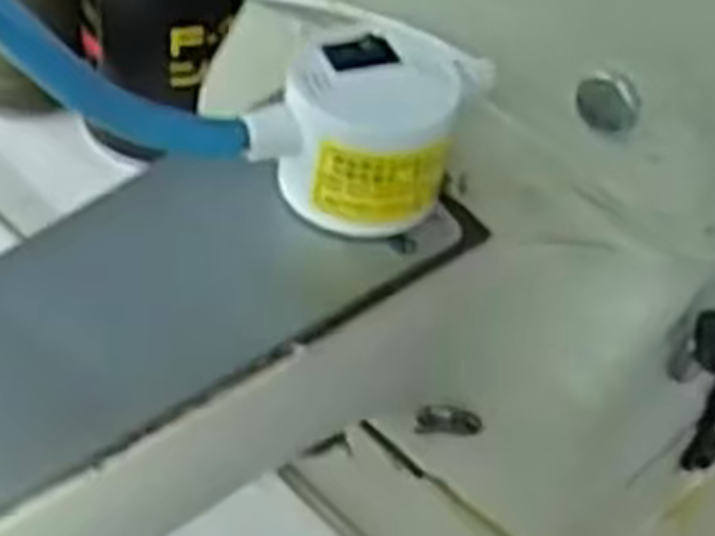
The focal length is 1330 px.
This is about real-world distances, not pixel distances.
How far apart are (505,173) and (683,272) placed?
0.045 m

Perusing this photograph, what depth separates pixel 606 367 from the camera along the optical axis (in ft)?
1.010

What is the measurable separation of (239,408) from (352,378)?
3.3cm

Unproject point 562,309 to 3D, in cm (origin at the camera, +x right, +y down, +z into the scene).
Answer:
(4.6, 0.9, 30.3)

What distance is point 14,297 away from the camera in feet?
0.850

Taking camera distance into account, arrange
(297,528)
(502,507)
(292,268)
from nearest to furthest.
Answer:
(292,268), (502,507), (297,528)

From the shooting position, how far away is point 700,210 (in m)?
0.294

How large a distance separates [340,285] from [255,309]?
19 millimetres

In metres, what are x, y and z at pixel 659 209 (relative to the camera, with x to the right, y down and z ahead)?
(0.066, -0.013, 0.295)

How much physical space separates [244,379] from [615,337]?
9.0 centimetres

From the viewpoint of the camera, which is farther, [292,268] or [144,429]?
[292,268]

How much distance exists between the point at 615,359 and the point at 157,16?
24.2 centimetres

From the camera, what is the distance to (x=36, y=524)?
23.7 cm

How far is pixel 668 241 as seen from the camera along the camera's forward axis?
295 mm

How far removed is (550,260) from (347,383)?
5.3cm

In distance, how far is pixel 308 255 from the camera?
28.1 cm

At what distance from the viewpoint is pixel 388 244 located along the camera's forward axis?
0.288 metres

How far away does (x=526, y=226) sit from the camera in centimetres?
29.8

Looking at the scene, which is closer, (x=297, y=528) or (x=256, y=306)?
(x=256, y=306)

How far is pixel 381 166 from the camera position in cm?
27.3

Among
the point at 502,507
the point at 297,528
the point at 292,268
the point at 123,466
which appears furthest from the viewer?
the point at 297,528

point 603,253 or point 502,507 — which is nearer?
point 603,253

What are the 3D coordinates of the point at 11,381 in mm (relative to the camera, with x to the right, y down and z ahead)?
(-65, 21, 248)
